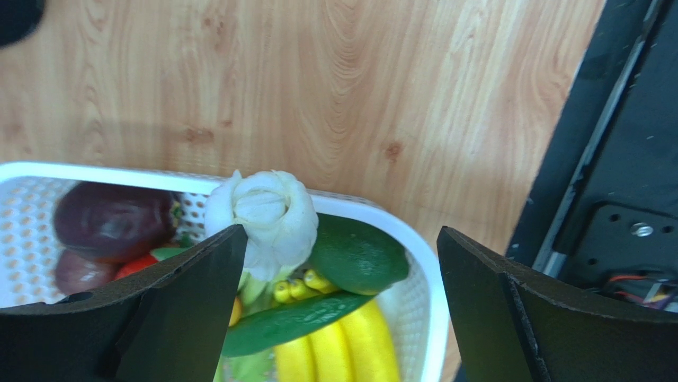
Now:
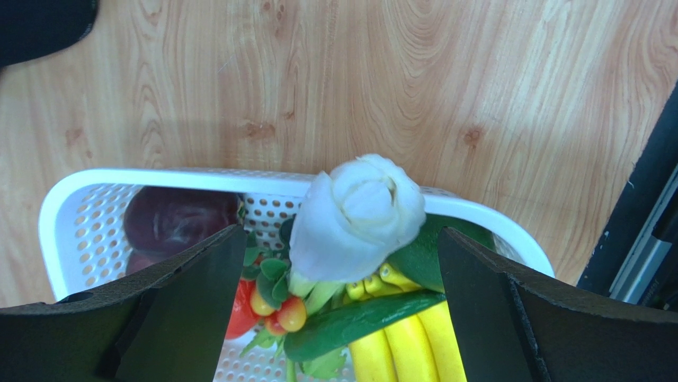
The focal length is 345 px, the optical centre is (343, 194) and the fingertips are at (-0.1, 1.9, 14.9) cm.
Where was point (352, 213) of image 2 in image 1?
[241, 217]
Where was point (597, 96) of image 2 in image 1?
[498, 121]
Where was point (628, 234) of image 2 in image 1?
[532, 246]
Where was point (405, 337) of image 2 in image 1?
[326, 343]
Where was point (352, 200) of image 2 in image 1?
[243, 206]
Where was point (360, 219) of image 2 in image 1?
[246, 222]
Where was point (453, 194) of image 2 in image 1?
[372, 203]
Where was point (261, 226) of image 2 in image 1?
[197, 228]
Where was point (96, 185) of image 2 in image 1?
[26, 178]
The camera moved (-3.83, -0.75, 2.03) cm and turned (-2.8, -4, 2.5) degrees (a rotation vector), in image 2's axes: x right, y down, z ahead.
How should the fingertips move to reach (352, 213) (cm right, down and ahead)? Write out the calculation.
Match in image 1: (241, 217)
Lens distortion: small
With the camera's turn undone = (241, 217) rotated by (2.8, 4, -2.5) degrees = (268, 204)
Shift in x = 268 − 352 = -84 px
Pixels from centre = 268 − 343 = -75 px
Depth = (focal length × move right − pixels from centre × move ahead) ÷ shift = (345 × (-3.83) − (-75) × 2.03) ÷ (-84) = (-1321.35 − (-152.25)) ÷ (-84) = -1169.1 ÷ (-84) = 13.9 cm
Right of the camera = (x − centre x) × depth ÷ focal length = (352 − 343) × 13.9 ÷ 345 = 0.4 cm
Down from the camera = (y − centre y) × depth ÷ focal length = (213 − 194) × 13.9 ÷ 345 = 0.8 cm
Offset = (right, down, depth) − fingertips = (0.4, 0.8, 13.9) − (-0.1, 1.9, 14.9) = (0.5, -1.1, -1.0) cm
Would the fingertips close on that exact spot? maybe
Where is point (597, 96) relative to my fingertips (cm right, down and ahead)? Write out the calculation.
Match in image 1: (498, 121)
Lens distortion: small
With the camera's turn undone = (498, 121) rotated by (2.8, 4, -2.5) degrees = (526, 93)
Shift in x = 526 − 597 = -71 px
Pixels from centre = 526 − 343 = 183 px
Depth = (focal length × move right − pixels from centre × move ahead) ÷ shift = (345 × (-3.83) − 183 × 2.03) ÷ (-71) = (-1321.35 − 371.49) ÷ (-71) = -1692.84 ÷ (-71) = 23.8 cm
Right of the camera ≈ 17.8 cm
Down from the camera ≈ -6.8 cm
Offset = (right, down, depth) − fingertips = (17.8, -6.8, 23.8) − (-0.1, 1.9, 14.9) = (17.9, -8.7, 8.9) cm
Would the fingertips close on that exact spot? no
